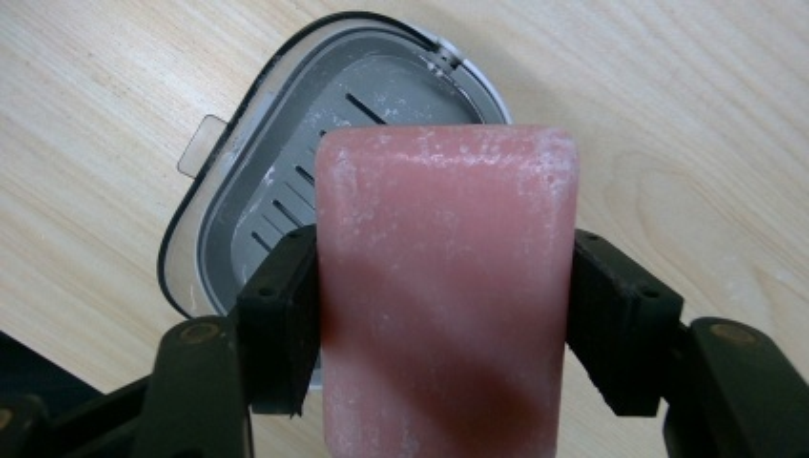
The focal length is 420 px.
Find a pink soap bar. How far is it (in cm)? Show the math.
Position in the image: (447, 199)
Opposite edges: (321, 291), (567, 291)
Size in pixels = 567 - 321 = 246 px
Real size ≈ 4.9 cm
Distance = focal length * real size / size in pixels = 420 * 4.9 / 246 = 8.4 cm
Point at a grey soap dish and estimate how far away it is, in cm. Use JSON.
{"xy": [363, 71], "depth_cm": 14.6}
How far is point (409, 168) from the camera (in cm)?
7.6
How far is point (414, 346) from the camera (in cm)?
8.2
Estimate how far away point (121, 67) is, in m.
0.177
